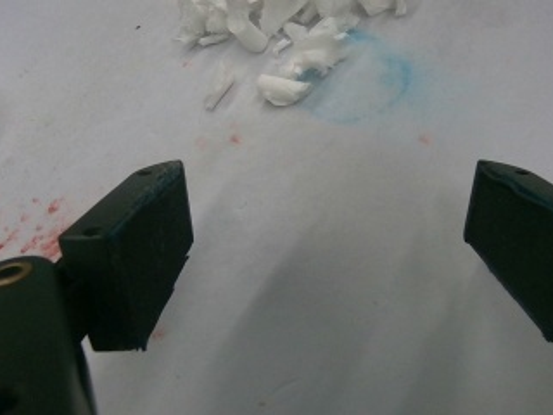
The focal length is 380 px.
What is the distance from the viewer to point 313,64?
0.15m

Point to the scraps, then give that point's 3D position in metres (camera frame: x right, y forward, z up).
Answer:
(280, 33), at (0.002, 0.168, 0.078)

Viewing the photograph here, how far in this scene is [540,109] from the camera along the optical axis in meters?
0.12

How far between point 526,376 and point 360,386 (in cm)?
4.3

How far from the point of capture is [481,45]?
5.47 inches

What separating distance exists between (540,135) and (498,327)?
66mm

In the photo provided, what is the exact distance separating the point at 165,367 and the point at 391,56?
13.9cm

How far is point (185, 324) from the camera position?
0.12 metres

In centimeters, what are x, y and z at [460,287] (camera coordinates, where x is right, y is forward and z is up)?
(5.4, 10.4, -2.3)

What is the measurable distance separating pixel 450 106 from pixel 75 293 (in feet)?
0.42

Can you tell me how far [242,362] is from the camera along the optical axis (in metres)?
0.11

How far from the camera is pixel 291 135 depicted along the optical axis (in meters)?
0.14

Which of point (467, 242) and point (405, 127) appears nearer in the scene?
point (467, 242)

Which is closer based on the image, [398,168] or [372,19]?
[398,168]

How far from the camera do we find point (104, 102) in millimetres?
177

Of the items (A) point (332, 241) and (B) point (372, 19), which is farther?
(B) point (372, 19)

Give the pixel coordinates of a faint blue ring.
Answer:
[367,78]

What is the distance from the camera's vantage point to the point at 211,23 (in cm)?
18.3

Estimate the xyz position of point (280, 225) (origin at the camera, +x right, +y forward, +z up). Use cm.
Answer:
(0.2, 12.8, -0.6)
